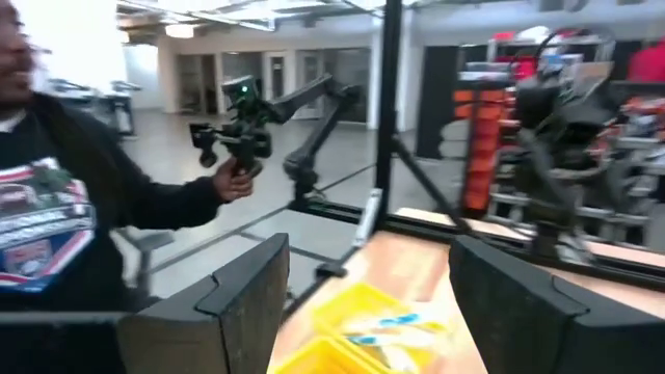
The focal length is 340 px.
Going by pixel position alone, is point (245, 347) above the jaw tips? No.
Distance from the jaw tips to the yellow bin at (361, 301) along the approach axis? About 12.8 in.
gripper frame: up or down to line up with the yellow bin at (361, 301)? Down.
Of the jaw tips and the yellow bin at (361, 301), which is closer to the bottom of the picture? The yellow bin at (361, 301).
